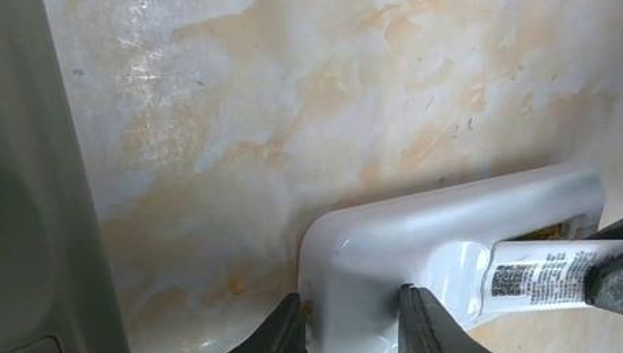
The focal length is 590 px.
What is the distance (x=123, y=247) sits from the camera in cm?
12.0

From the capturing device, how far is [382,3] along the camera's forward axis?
0.145m

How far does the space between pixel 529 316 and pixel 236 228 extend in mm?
166

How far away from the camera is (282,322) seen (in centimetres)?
12.0

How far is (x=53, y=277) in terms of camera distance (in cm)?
9.1

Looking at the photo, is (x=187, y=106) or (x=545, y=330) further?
(x=545, y=330)

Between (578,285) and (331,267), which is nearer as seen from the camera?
(331,267)

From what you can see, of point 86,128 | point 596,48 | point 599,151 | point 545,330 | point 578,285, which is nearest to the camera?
point 86,128

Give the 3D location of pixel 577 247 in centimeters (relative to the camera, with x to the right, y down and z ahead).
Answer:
(8.3, 2.2, 17.7)

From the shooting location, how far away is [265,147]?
5.31 inches

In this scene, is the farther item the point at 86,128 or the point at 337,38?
the point at 337,38

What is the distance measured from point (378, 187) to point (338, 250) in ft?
0.097

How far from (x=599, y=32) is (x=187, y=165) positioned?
0.550 feet

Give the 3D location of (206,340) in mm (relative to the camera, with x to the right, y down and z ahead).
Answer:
(-25, 39, 140)

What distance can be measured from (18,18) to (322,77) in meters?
0.069

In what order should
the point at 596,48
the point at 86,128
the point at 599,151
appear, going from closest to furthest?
the point at 86,128, the point at 596,48, the point at 599,151

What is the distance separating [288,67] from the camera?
0.133 meters

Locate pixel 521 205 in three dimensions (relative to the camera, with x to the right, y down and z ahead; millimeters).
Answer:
(64, 9, 176)

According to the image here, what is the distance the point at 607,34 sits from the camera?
0.218 metres

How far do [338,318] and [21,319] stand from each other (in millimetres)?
75

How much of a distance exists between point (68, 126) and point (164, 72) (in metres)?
0.027

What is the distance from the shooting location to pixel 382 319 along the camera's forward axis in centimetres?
15.0

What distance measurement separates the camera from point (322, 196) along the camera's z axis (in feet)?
0.492
